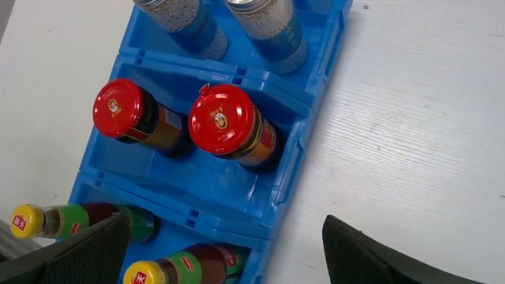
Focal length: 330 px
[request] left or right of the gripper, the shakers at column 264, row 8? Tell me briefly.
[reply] Right, no doubt.
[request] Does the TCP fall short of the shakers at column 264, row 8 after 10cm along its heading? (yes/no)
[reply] yes
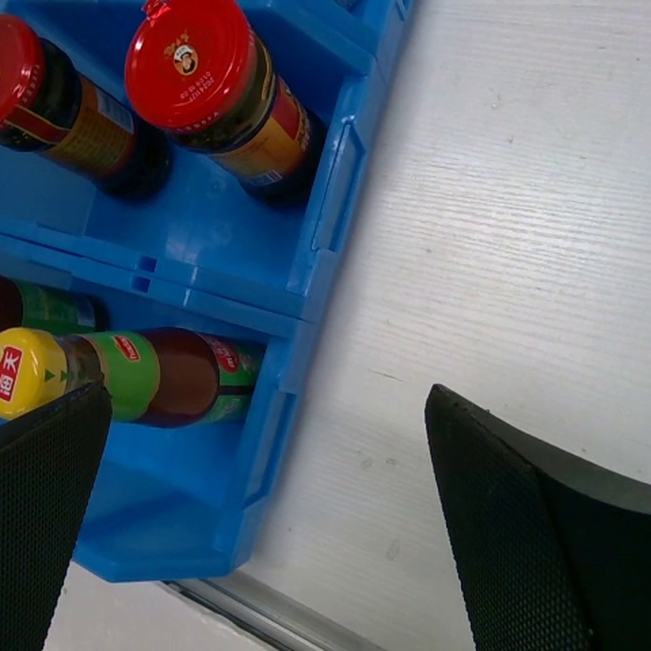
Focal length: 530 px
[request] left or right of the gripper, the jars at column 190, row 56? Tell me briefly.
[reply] Left, no doubt.
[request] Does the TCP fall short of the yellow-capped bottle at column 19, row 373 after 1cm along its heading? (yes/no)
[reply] yes
